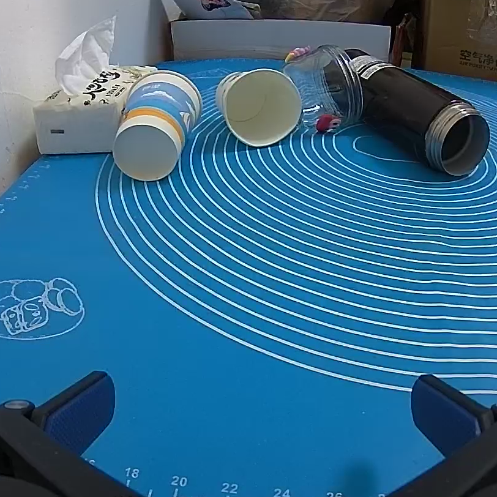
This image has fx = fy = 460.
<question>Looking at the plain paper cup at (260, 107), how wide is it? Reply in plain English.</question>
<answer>I'd put it at 6.9 cm.</answer>
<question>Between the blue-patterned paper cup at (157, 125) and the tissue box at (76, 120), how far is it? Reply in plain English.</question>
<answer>Around 10.9 cm.</answer>
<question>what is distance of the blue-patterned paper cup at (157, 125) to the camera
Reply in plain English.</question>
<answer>Approximately 31.6 cm.</answer>
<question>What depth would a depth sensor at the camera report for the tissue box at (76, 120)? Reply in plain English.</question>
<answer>It's about 37.0 cm away.</answer>
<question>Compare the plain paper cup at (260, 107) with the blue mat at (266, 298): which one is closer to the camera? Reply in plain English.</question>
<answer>The blue mat, by the look of it.</answer>
